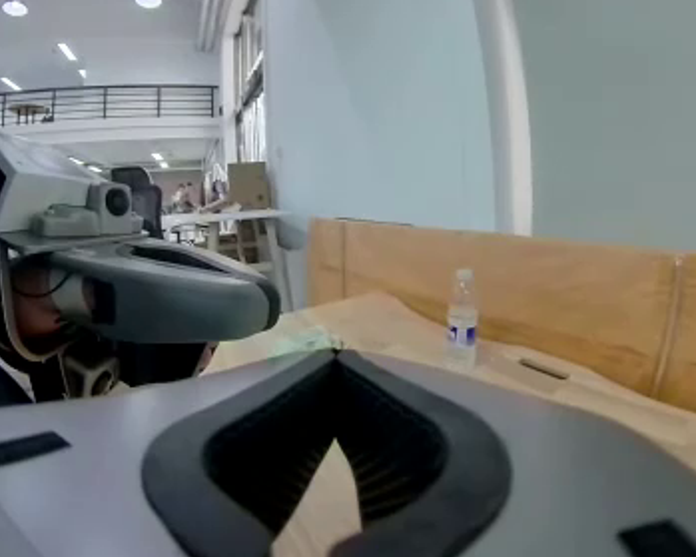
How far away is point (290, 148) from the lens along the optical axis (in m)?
2.01

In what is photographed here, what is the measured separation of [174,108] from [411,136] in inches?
227.89

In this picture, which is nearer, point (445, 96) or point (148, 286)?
point (148, 286)

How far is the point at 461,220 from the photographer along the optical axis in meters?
0.88

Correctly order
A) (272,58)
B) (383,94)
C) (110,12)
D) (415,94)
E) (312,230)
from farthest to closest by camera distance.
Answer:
(110,12) > (272,58) > (312,230) > (383,94) > (415,94)

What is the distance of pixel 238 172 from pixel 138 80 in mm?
4452

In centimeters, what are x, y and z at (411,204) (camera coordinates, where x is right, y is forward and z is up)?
(23.4, 105.9, 26.4)

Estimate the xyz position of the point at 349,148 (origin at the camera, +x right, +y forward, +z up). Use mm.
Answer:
(10, 1336, 611)

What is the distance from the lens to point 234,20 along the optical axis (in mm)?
3907

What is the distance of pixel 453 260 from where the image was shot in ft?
2.90

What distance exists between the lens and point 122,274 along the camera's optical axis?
0.11 m

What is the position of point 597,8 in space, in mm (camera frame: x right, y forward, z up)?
(678, 452, 665)

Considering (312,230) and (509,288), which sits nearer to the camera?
(509,288)

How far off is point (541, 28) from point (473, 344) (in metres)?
0.90

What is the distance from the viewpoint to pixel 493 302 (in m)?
0.79

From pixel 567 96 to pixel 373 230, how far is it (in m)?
0.83

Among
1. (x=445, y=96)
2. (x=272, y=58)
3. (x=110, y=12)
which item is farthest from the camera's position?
(x=110, y=12)

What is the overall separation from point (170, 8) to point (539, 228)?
6915 mm

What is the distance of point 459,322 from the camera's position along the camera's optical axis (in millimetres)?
633

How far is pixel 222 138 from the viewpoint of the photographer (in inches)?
186.69

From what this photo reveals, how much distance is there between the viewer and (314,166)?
1.70 metres

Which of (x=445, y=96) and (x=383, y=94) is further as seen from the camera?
(x=383, y=94)

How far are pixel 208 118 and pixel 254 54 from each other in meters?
1.90
